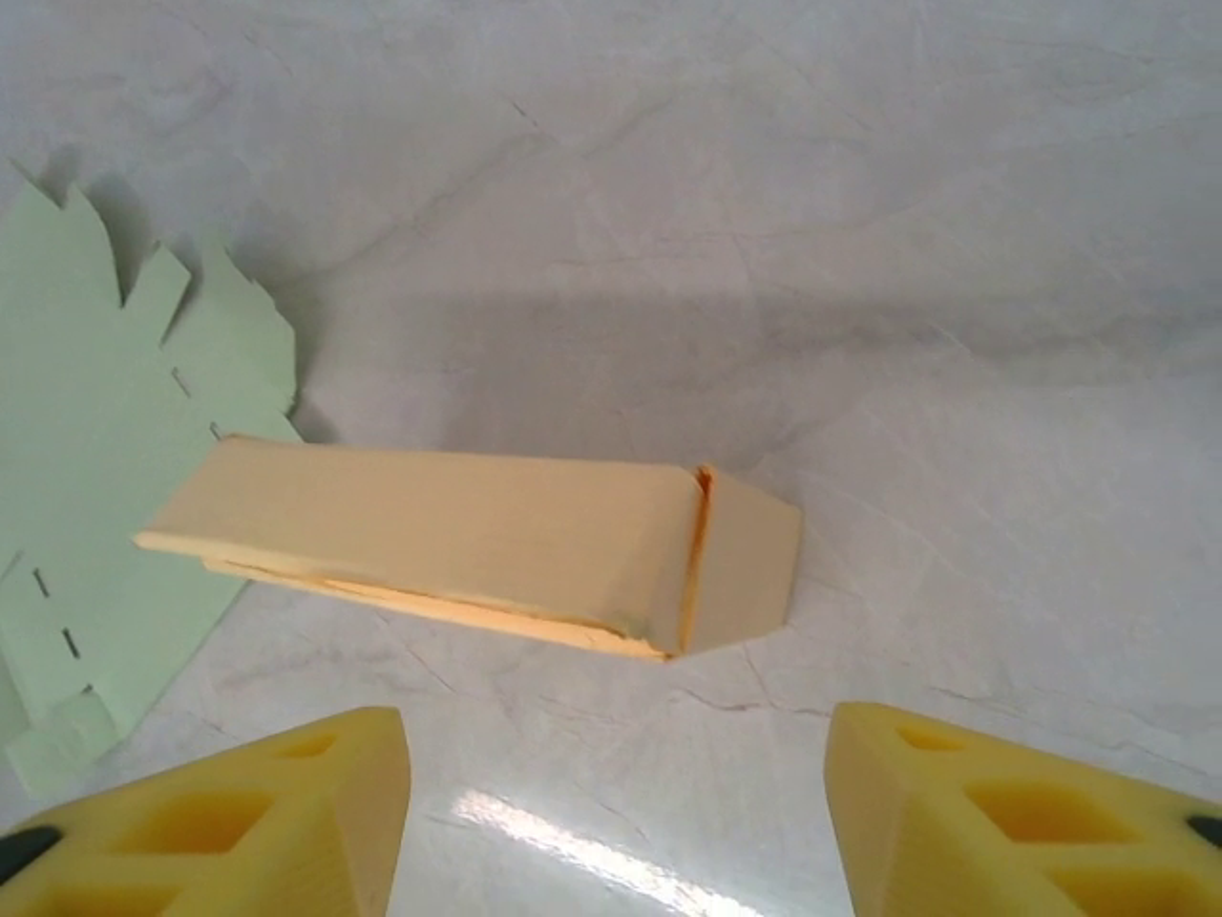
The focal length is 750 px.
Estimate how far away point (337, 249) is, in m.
0.353
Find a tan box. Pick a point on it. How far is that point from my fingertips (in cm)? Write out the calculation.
Where the fingertips would meet: pixel (614, 744), depth ≈ 9.3 cm
Tan box: pixel (655, 562), depth ≈ 14.8 cm
Forward = object depth - fingertip depth = 14.8 - 9.3 = 5.5 cm
Right of the fingertips ≈ 0.9 cm
Down from the fingertips ≈ -1.5 cm
Straight-line distance = √(forward² + right² + down²) = √(5.5² + 0.9² + (-1.5)²) = 5.8 cm
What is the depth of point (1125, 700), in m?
0.206
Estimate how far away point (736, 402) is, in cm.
26.4
